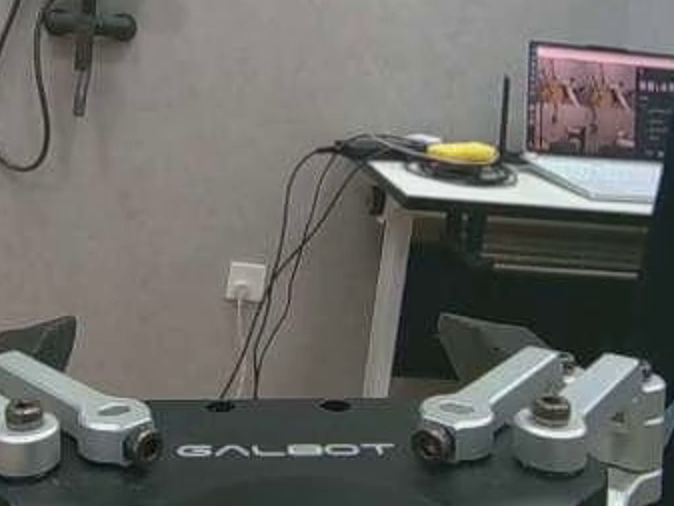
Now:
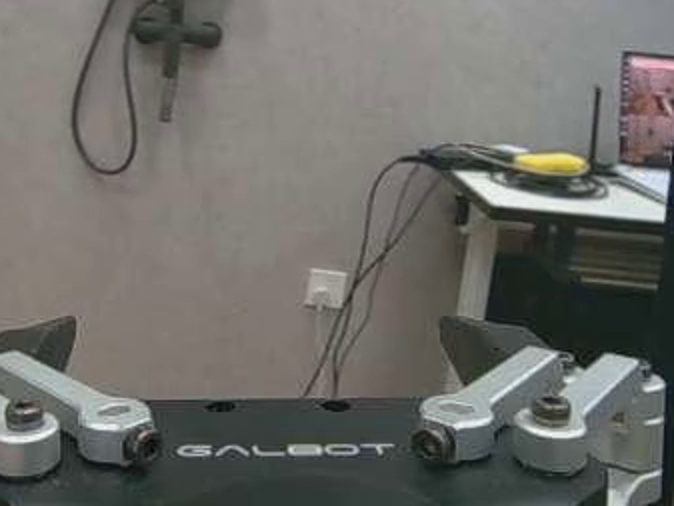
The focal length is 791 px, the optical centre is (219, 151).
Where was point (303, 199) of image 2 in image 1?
[221, 192]
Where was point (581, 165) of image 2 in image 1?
[491, 153]
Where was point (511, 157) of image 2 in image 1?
[424, 146]
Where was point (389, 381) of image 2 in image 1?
[309, 374]
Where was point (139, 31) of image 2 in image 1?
[50, 22]
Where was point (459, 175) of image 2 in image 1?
[374, 165]
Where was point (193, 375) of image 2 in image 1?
[112, 374]
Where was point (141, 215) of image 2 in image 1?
[55, 212]
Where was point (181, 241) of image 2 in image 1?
[97, 238]
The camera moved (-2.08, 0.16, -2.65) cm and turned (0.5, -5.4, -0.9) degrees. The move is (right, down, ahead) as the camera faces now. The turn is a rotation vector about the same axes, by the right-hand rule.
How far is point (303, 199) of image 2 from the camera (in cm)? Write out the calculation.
Match in image 1: (221, 192)
Lens distortion: small
Corrected for the turn = (221, 192) rotated by (-0.5, 5.4, 0.9) degrees = (295, 200)
Parallax in x = 295 - 303 = -8 px, too small to triangulate
Depth by eye: about 180.5 cm
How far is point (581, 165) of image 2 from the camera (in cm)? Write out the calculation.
Match in image 1: (491, 153)
Lens distortion: small
Corrected for the turn = (491, 153) rotated by (-0.5, 5.4, 0.9) degrees = (577, 165)
Parallax in x = 577 - 581 = -4 px, too small to triangulate
Depth by eye: about 144.5 cm
